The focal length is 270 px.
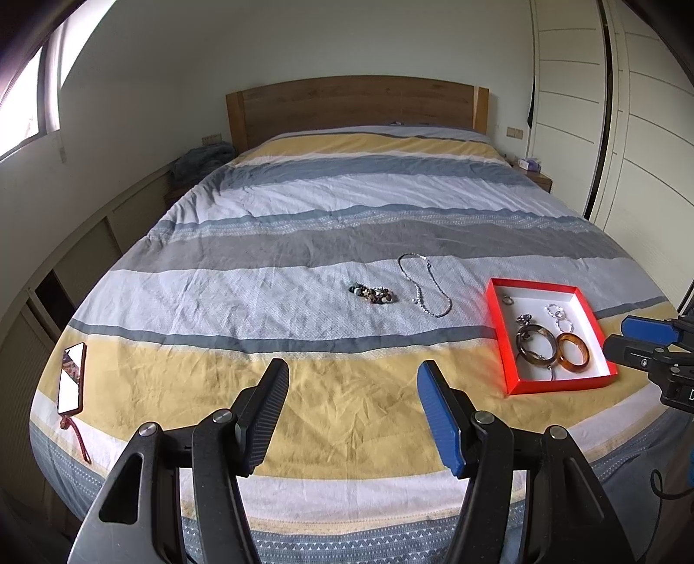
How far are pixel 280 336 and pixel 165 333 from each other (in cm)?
20.8

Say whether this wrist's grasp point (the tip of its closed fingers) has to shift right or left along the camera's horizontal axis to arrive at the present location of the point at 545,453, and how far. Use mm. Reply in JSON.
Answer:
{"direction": "right", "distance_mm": 59}

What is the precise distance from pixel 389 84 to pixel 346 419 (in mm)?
1891

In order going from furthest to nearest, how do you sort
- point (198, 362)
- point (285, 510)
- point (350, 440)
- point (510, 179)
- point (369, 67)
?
point (369, 67) → point (510, 179) → point (198, 362) → point (350, 440) → point (285, 510)

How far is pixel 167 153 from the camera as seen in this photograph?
1319 millimetres

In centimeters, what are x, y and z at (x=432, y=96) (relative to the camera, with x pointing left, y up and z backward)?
(-54.7, 136.1, -139.9)

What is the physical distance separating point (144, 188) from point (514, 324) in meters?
1.884

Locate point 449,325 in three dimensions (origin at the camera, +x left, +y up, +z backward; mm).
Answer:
(-142, -44, -375)

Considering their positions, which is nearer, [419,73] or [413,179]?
[413,179]

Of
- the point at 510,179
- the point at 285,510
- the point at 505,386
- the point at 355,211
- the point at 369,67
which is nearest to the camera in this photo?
the point at 285,510

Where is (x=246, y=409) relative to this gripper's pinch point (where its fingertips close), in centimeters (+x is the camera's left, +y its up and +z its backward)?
(3.5, -0.3, 5.3)

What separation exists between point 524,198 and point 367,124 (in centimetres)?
119.3

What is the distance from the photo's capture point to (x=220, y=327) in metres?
0.382

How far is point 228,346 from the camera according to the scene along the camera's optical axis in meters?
0.355

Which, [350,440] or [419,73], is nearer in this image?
[350,440]

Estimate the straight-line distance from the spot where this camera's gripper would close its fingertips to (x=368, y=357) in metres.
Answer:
0.225

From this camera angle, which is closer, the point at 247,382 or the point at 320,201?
the point at 247,382

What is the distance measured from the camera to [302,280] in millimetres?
474

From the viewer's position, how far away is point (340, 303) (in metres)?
0.422

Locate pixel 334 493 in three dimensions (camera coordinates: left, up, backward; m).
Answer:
(0.019, -0.201, -0.218)

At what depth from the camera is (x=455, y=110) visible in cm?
145.3

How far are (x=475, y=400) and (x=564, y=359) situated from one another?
0.178m

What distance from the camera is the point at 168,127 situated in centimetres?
124.3

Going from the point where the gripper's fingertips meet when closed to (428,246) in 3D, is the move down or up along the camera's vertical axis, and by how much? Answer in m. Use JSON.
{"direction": "up", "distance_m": 0.136}

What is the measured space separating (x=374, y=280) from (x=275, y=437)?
0.299 metres

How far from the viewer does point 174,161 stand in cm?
142.3

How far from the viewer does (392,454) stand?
24.6 centimetres
